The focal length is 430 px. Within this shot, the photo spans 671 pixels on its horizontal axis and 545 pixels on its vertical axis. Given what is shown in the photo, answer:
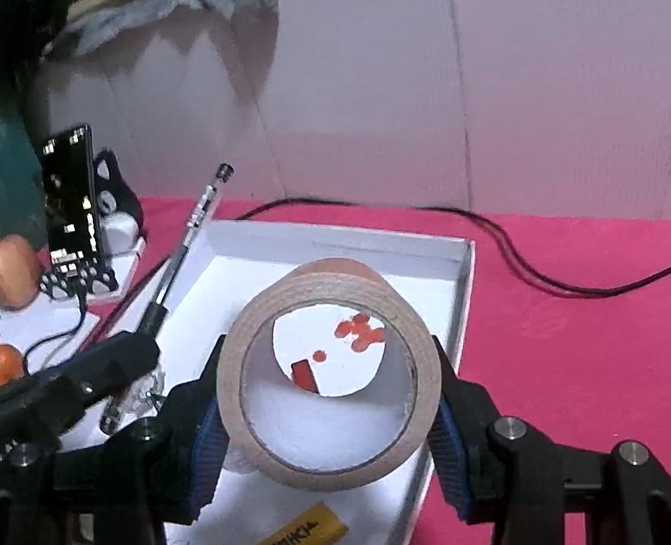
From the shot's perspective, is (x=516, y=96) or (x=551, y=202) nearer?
(x=516, y=96)

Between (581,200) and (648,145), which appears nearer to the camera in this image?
(648,145)

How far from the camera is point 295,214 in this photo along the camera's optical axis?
44.5 centimetres

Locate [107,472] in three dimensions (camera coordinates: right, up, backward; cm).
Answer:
(-4.1, -3.8, -6.6)

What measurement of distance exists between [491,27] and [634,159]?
17.0cm

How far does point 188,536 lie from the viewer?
8.67 inches

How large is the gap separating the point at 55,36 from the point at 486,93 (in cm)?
49.3

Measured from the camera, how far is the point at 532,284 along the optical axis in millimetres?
314

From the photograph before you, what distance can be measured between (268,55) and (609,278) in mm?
350

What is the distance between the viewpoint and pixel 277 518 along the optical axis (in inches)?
8.87

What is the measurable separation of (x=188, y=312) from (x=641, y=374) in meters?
0.362

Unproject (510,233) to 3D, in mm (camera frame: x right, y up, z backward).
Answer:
(156, 32, -363)

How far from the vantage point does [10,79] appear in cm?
43.0

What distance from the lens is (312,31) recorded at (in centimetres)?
32.5

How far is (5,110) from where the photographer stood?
0.433m

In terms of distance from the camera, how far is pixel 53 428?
0.113 metres

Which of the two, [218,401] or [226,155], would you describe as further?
[226,155]

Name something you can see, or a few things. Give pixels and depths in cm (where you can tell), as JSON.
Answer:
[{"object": "pink cloth", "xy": [649, 390], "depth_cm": 22.1}, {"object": "pen", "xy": [192, 242]}, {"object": "white board wall", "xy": [544, 74], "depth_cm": 28.6}, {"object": "brown tape roll", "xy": [333, 390]}]
